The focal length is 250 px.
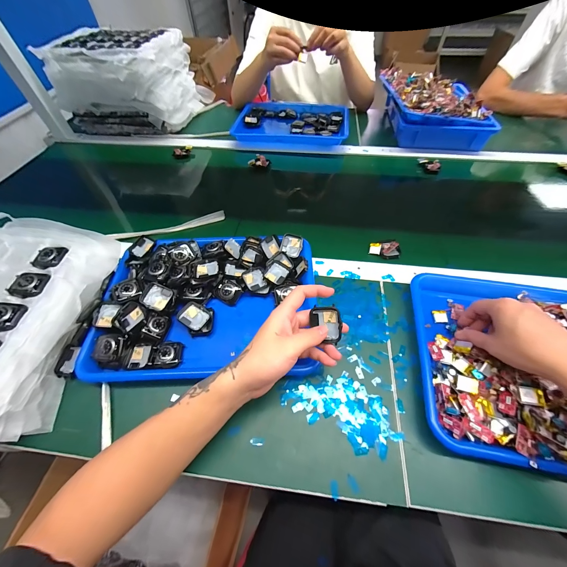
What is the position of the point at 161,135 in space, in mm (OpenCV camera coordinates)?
(-365, -442, 742)

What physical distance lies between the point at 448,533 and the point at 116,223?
5.078 feet

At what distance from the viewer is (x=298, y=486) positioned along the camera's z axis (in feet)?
0.92

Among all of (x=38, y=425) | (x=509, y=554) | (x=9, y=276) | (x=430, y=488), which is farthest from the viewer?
(x=509, y=554)

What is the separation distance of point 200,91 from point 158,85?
0.21 metres

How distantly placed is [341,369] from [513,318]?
21.1cm

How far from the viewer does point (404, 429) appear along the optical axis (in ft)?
1.01

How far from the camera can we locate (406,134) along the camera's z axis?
0.66 m

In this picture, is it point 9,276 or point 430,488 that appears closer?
point 430,488

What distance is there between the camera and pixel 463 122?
0.63 metres

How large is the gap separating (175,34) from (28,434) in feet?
3.29

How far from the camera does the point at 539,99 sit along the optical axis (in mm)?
722

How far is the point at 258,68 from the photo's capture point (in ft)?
2.21

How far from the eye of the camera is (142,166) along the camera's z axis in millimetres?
816

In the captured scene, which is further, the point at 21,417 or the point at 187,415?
the point at 21,417

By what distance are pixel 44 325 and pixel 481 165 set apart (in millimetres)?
1435

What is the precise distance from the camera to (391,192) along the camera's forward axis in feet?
3.82

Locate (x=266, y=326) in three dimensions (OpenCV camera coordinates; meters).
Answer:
(-0.019, 0.048, 0.277)

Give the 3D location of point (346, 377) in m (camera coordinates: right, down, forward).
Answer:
(0.087, 0.130, 0.345)

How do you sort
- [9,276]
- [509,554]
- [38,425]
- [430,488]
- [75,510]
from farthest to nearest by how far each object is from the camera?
[509,554], [9,276], [38,425], [430,488], [75,510]

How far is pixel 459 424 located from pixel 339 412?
0.452 ft

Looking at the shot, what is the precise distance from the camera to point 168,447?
24.6cm

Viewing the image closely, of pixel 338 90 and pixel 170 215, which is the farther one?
pixel 170 215
